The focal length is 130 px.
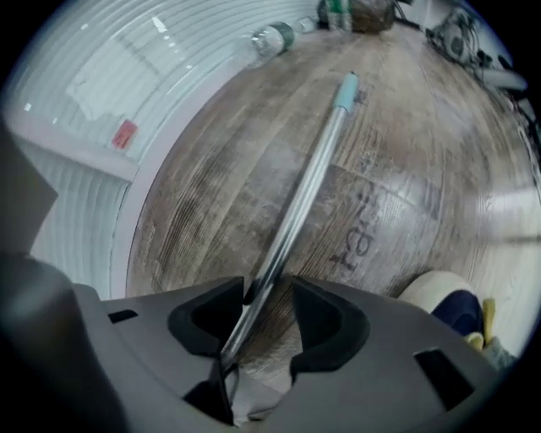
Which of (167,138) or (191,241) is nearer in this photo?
(191,241)

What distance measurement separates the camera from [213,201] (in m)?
0.143

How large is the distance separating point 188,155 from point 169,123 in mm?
100

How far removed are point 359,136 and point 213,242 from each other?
192 millimetres

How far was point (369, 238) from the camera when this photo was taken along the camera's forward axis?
8.7 centimetres

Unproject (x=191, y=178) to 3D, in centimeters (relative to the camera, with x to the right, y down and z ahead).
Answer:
(-11.3, -5.3, 16.6)

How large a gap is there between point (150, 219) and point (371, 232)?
1.080 ft

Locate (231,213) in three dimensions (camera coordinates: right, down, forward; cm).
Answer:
(-4.0, -0.1, 13.2)

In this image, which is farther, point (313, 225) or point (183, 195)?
point (183, 195)

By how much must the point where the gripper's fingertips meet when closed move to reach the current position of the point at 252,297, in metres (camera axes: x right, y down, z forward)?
(-0.008, 0.021, -0.005)

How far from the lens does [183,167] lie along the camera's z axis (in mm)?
180

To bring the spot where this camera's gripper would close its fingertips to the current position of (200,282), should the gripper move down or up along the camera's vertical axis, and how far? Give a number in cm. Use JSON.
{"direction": "down", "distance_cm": 2.8}

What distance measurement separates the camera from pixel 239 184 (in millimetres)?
135

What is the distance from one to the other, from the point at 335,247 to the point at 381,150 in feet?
0.346

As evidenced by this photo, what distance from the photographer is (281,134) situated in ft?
0.431

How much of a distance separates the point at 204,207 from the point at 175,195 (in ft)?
0.245

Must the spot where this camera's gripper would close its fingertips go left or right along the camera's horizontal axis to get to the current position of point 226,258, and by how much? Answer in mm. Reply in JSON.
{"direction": "left", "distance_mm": 36}

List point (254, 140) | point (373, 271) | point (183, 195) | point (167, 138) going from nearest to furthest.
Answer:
1. point (373, 271)
2. point (254, 140)
3. point (183, 195)
4. point (167, 138)

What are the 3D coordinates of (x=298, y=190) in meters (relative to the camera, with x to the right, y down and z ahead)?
(0.026, -0.021, 0.109)

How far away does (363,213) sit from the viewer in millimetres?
92

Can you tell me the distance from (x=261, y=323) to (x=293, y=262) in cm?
6.9

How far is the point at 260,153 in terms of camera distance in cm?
13.4

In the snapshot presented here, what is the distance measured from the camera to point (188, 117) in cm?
20.4

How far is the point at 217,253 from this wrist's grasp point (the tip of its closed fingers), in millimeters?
54

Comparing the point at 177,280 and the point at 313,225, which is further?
the point at 177,280

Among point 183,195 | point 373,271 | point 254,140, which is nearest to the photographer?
point 373,271

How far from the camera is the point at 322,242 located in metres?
0.099
